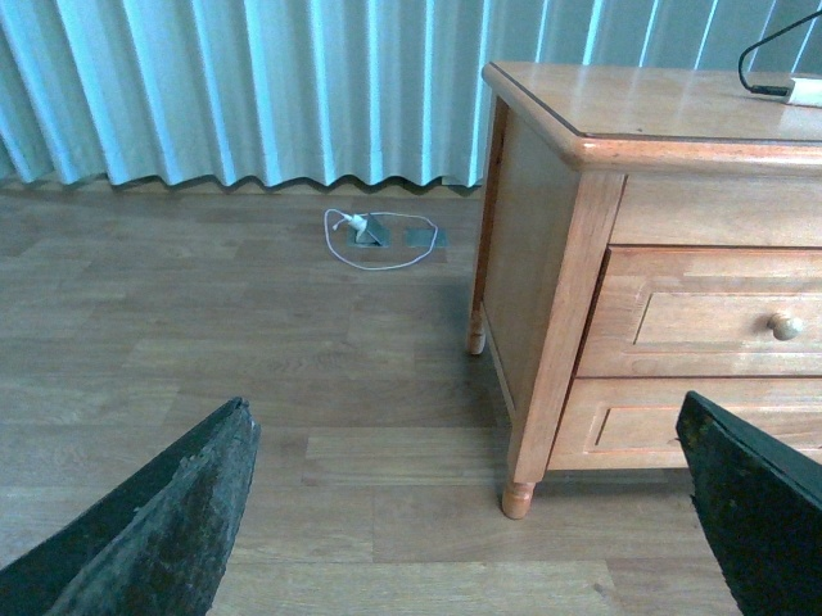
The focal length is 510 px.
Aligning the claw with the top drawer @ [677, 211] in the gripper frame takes 21.6 cm to the right and 6.9 cm down.
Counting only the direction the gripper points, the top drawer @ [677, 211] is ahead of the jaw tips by 33.6 cm.
